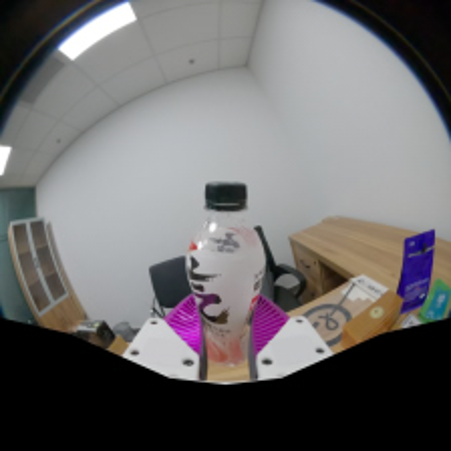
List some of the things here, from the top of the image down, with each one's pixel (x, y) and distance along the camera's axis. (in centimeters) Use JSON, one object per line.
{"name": "wooden desk", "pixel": [333, 250], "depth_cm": 72.3}
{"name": "black office chair", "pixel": [170, 278], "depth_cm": 131.3}
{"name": "black office chair", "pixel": [286, 301], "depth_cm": 95.2}

